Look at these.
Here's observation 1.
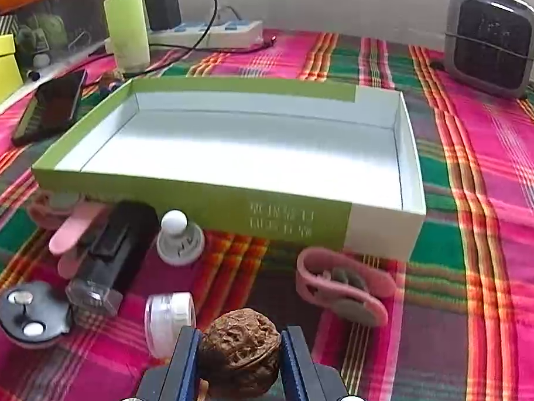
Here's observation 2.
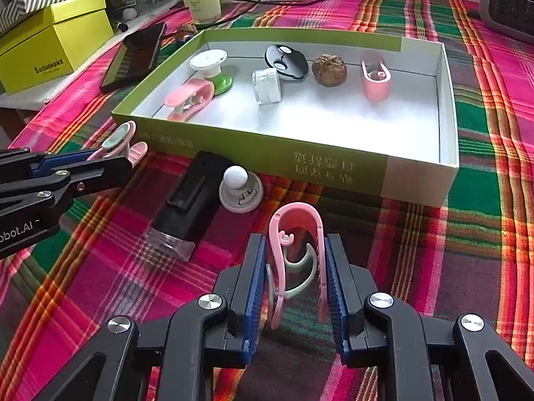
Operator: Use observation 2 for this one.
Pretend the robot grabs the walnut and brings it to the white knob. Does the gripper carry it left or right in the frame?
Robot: Left.
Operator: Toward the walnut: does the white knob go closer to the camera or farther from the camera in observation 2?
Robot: Farther.
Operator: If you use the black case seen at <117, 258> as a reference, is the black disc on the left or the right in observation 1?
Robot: Left.
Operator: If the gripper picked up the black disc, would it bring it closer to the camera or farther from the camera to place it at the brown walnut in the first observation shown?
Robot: Closer.
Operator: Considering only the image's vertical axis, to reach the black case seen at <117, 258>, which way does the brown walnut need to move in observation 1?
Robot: Up.
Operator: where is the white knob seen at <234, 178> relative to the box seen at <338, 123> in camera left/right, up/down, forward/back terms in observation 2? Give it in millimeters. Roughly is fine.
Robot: 63 mm left / 38 mm down / 62 mm back.
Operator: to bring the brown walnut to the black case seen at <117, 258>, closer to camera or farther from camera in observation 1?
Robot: Farther.
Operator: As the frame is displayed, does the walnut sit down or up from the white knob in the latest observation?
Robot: Up.
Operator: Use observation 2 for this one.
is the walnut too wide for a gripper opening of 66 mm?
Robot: No.
